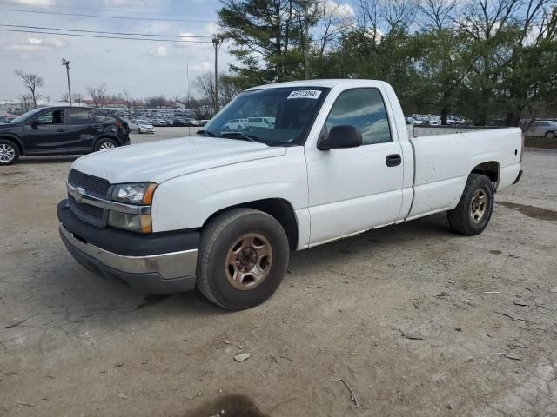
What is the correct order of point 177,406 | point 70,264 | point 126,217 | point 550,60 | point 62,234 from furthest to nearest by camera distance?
1. point 550,60
2. point 70,264
3. point 62,234
4. point 126,217
5. point 177,406

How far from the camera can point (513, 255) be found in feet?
16.4

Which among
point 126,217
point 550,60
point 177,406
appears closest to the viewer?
point 177,406

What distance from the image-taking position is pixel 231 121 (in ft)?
15.1

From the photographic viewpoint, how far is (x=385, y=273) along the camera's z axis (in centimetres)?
445

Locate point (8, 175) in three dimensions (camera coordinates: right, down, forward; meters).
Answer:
(-6.67, -0.81, 11.09)

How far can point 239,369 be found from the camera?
2861 millimetres

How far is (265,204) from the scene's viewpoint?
3.78m

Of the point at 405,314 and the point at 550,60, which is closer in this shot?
the point at 405,314

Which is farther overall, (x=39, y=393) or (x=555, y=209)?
(x=555, y=209)

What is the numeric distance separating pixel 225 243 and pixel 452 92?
2474 centimetres

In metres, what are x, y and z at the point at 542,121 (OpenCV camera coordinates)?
(16.14, -5.34, 27.45)

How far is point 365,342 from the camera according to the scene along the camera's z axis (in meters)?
3.16

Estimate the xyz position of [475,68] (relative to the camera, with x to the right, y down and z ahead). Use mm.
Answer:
(10790, -7693, 24594)

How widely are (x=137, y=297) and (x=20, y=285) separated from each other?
1.19 meters

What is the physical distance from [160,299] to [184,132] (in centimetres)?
3593

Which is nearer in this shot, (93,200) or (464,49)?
(93,200)

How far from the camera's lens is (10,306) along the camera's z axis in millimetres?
3693

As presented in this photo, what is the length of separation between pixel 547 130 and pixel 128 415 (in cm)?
3028

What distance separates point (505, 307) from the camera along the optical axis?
3.71 meters

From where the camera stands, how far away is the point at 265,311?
3631 mm

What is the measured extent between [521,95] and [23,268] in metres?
24.7

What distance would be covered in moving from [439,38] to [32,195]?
2467 cm
